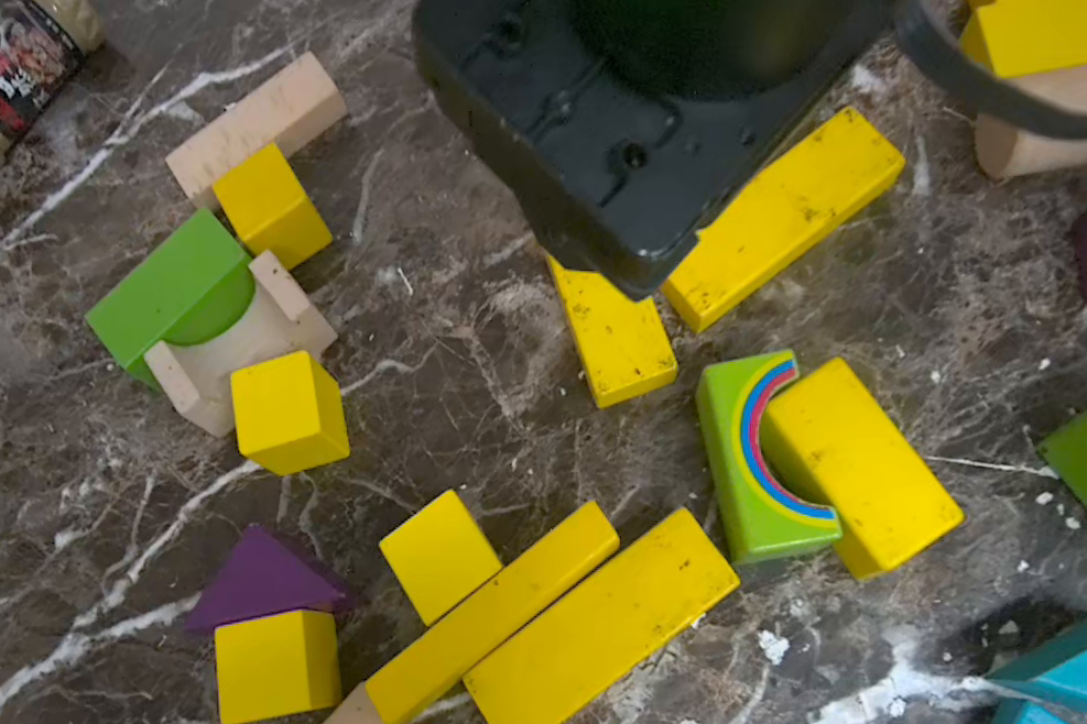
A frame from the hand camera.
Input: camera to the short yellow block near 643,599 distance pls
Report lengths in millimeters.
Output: 237 mm
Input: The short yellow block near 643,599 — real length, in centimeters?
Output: 8.9 cm
